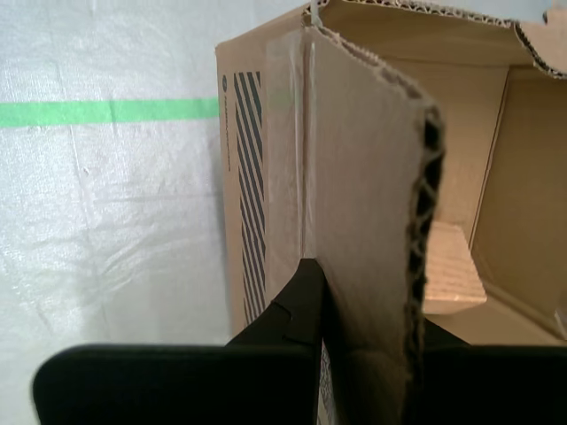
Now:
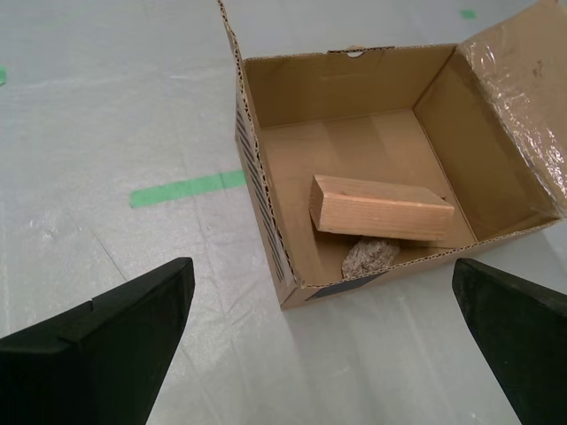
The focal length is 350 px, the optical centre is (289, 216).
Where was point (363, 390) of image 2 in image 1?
hidden
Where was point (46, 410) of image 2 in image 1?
on the gripper
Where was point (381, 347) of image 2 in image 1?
hidden
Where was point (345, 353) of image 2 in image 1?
[226, 324]
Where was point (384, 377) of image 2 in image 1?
hidden
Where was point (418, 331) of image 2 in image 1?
hidden
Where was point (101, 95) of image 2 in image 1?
out of view
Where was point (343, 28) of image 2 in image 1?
out of view
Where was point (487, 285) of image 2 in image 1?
on the gripper
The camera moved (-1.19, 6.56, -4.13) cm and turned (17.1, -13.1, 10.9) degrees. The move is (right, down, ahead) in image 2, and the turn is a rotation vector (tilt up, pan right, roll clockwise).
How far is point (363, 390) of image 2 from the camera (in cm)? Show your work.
In image 1: hidden, so can't triangulate
Depth by eye ≈ 31.0 cm
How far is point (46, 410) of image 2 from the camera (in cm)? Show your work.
In image 1: it moves with the camera, so can't triangulate
Depth by eye ≈ 5.2 cm
